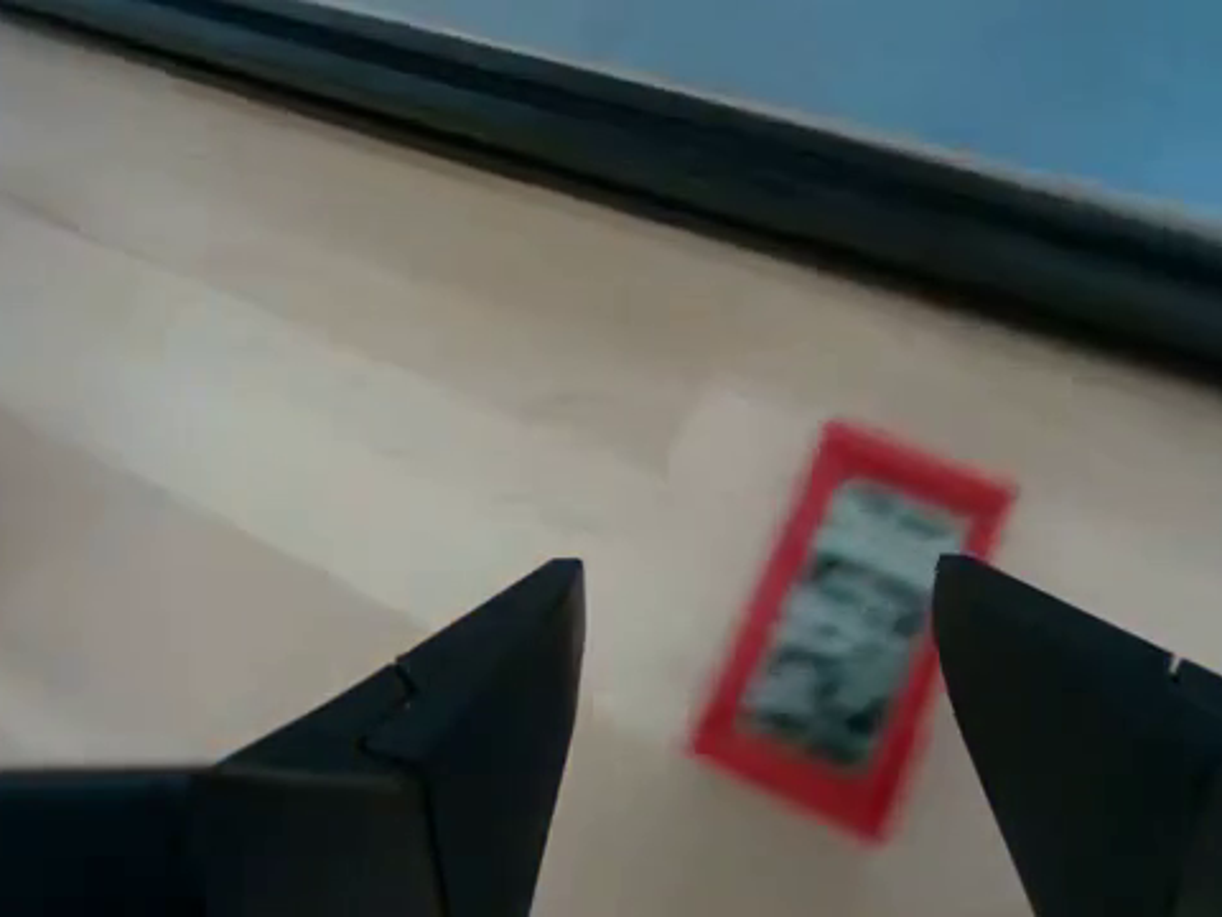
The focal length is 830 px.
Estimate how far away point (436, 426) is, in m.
0.176
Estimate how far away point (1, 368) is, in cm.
19.8
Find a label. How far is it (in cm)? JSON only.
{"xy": [849, 625], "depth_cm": 14.4}
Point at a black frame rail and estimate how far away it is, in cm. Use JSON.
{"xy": [950, 217], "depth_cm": 16.1}
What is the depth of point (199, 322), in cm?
19.4
